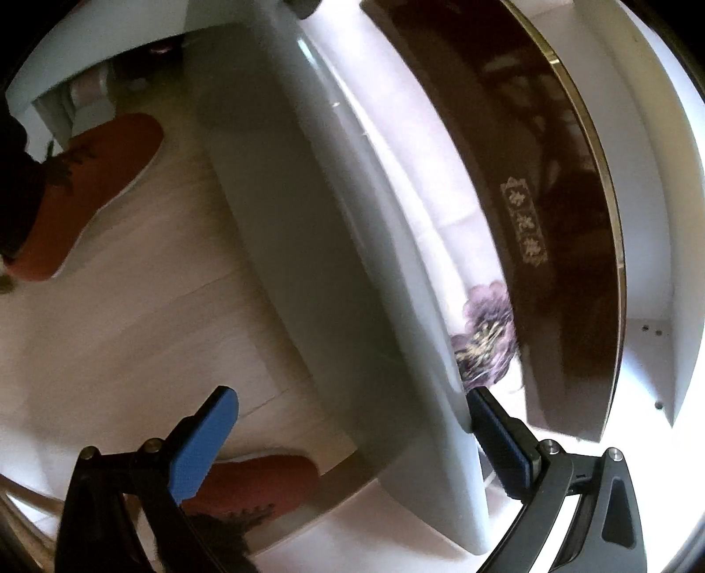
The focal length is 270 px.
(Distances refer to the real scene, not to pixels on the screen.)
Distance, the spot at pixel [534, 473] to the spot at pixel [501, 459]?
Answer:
About 0.8 inches.
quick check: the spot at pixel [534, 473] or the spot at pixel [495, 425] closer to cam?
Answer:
The spot at pixel [534, 473].
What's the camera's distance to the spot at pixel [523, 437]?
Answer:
About 2.6 inches.
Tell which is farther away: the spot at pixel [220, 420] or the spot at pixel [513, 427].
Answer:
The spot at pixel [220, 420].
